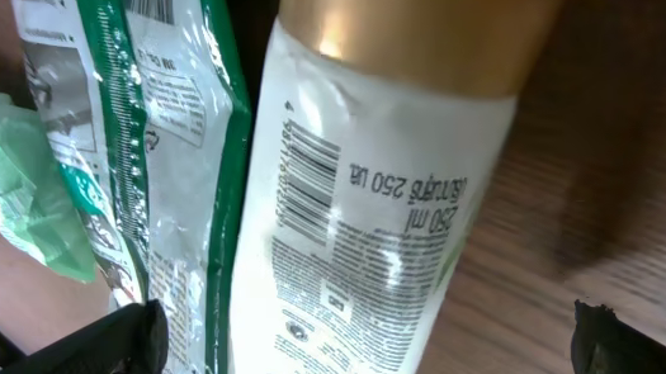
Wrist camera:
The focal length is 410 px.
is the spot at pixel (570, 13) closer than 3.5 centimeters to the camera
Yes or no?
no

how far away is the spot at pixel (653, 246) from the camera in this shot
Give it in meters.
0.090 meters

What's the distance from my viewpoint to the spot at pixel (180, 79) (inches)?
4.7 inches

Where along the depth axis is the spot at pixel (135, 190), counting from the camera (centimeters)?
16.0 centimeters

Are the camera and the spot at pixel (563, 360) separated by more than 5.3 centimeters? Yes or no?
yes

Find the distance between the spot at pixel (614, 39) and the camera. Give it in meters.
0.080 meters

